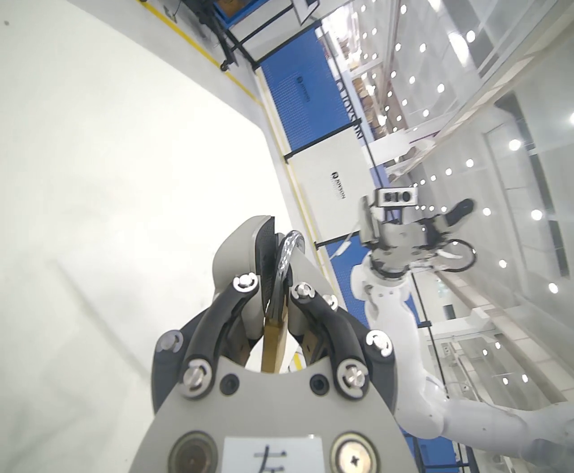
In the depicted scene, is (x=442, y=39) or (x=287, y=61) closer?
(x=287, y=61)

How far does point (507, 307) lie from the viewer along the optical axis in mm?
4669

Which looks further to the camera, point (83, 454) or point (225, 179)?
point (225, 179)

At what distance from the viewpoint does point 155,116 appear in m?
0.282

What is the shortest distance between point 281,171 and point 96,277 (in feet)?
9.618

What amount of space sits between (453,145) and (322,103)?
4.581 metres

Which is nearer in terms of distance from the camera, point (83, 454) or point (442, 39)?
point (83, 454)

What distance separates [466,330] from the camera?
5.159 m

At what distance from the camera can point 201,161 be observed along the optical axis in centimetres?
34.7

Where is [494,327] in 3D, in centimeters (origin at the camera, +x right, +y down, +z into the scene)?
(526.8, 219.8, 483.4)

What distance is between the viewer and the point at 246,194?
1.500ft

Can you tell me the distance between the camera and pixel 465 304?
5.454 metres

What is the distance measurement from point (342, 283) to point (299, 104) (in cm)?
268.6

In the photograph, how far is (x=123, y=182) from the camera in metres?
0.221

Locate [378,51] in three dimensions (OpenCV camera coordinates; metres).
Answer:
(2.665, -4.954, 5.407)

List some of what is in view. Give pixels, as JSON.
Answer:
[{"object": "silver shackle", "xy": [288, 252]}]

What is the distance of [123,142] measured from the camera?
0.757ft

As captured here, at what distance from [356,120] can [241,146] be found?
284.1 centimetres
